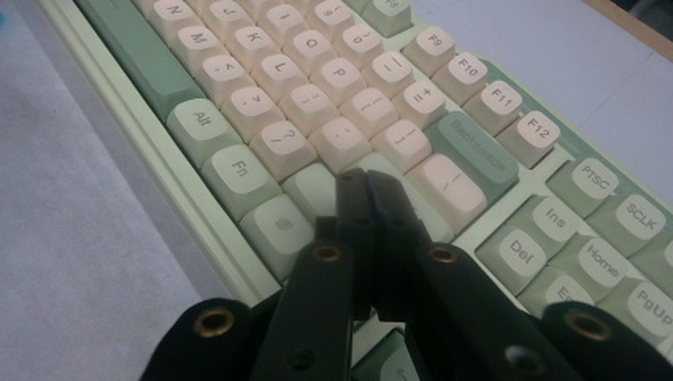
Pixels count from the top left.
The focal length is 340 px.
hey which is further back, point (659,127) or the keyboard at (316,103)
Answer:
point (659,127)
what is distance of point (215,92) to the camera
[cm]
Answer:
approximately 12 centimeters
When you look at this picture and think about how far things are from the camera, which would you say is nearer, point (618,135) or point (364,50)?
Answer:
point (364,50)
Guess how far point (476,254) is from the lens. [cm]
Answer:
approximately 11 centimeters
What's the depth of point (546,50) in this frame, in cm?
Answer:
approximately 24 centimeters
